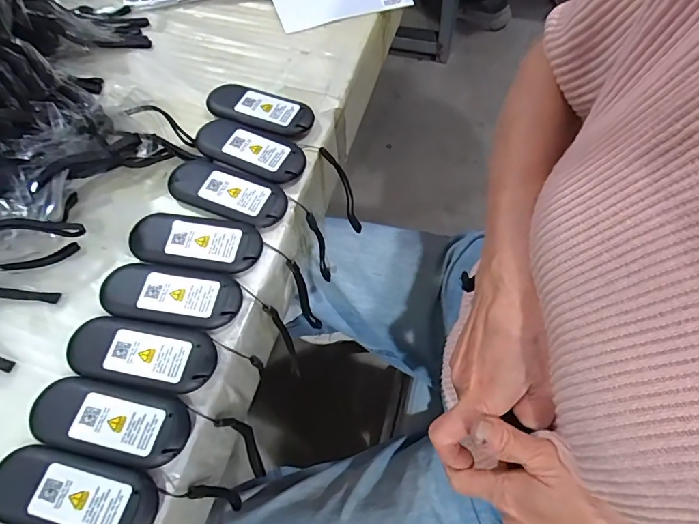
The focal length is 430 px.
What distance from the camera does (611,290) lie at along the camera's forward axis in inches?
7.74

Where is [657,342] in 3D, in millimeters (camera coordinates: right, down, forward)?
(125, 33, 174)

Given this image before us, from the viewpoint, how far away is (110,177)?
346 millimetres

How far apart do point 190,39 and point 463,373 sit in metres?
0.397

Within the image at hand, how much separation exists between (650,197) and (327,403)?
758 millimetres

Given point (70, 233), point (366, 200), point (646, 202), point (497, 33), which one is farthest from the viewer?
point (497, 33)

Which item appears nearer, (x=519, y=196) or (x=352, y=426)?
(x=519, y=196)

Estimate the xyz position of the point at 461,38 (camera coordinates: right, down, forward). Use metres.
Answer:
(0.334, -0.666, 1.284)

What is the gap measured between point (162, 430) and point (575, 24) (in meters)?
0.362

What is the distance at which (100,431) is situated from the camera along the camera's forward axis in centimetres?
24.9

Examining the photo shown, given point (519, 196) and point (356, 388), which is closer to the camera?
point (519, 196)

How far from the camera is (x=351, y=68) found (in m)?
0.400

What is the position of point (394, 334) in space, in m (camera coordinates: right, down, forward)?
(0.055, 0.087, 0.520)

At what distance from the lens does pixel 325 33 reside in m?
0.416

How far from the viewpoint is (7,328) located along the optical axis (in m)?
0.295

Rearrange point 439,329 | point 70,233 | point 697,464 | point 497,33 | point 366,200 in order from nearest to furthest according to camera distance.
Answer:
point 697,464 < point 70,233 < point 439,329 < point 366,200 < point 497,33

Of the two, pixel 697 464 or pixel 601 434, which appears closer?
pixel 697 464

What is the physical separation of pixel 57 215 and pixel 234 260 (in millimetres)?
152

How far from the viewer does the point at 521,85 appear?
0.344m

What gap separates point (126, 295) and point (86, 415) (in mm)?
77

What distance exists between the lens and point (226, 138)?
1.149 feet

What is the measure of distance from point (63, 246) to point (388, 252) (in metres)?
0.317

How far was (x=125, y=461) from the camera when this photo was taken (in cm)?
24.2
